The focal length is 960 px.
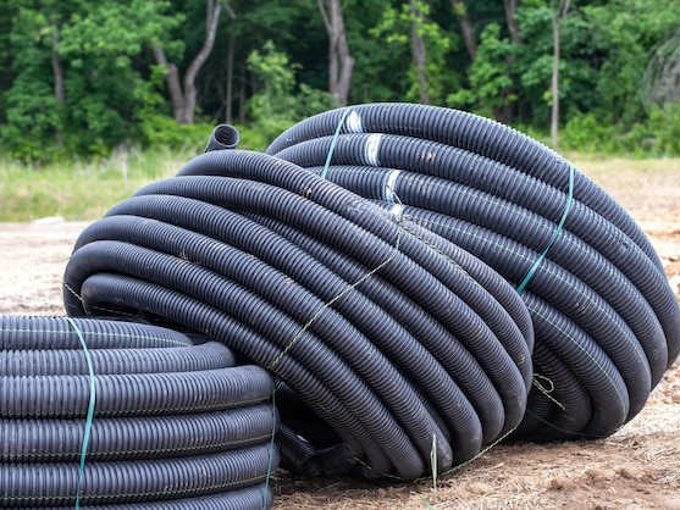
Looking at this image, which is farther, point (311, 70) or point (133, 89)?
point (311, 70)

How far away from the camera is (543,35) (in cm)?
3729

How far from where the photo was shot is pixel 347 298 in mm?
3059

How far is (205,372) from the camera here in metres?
2.91

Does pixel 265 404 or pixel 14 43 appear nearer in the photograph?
pixel 265 404

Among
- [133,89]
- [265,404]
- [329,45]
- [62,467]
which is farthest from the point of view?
[329,45]

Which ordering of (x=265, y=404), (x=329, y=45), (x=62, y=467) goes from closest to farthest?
(x=62, y=467)
(x=265, y=404)
(x=329, y=45)

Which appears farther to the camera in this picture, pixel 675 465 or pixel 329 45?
pixel 329 45

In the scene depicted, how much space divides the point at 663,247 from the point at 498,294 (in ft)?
23.5

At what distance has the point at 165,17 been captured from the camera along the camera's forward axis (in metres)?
33.8

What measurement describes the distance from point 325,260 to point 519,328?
30.0 inches

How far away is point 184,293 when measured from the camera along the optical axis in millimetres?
3256

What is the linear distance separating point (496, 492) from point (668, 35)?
105 ft

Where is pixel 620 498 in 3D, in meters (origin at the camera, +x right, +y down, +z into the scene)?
(0.93, 0.81, 3.19)

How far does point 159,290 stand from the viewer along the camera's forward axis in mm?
3309

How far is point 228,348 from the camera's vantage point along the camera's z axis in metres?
3.14

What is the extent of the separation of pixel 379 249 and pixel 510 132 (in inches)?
34.3

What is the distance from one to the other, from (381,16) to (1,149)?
16.7m

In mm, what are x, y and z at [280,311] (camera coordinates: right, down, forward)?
(-191, 181, 3075)

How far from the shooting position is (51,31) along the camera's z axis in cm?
3306

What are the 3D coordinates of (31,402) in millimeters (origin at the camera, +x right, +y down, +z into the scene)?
(-837, 399, 2616)

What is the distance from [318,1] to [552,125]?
11.0 m

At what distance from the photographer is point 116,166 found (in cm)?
2252
